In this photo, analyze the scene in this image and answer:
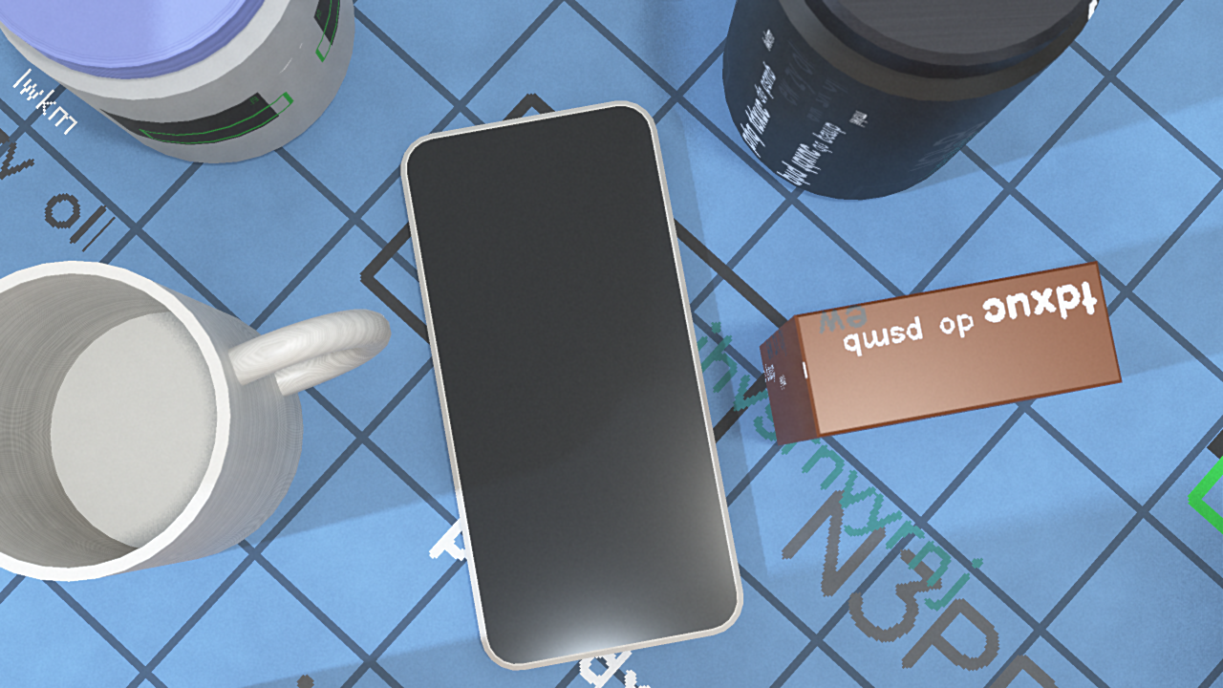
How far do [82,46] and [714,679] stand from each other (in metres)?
0.244

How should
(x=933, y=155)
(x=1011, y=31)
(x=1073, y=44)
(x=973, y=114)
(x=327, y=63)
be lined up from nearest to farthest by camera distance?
(x=1011, y=31)
(x=973, y=114)
(x=933, y=155)
(x=327, y=63)
(x=1073, y=44)

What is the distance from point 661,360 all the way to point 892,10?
15.9 centimetres

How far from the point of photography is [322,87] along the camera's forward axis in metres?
0.456

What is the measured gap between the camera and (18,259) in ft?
1.553

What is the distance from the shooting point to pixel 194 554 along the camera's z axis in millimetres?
430

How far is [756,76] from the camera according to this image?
0.410 metres

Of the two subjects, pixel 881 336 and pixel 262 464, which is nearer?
pixel 881 336

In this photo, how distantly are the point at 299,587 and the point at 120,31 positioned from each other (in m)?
0.173

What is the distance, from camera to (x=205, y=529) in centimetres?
40.0

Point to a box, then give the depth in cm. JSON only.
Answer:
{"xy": [939, 353], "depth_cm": 38.0}

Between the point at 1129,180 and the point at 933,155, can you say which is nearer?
the point at 933,155

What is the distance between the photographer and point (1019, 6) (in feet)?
1.078

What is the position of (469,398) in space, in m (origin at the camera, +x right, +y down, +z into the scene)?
(-0.041, 0.016, 0.462)

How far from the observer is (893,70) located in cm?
34.1

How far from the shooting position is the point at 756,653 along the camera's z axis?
464 mm

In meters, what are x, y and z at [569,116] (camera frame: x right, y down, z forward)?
(-0.012, -0.067, 0.469)
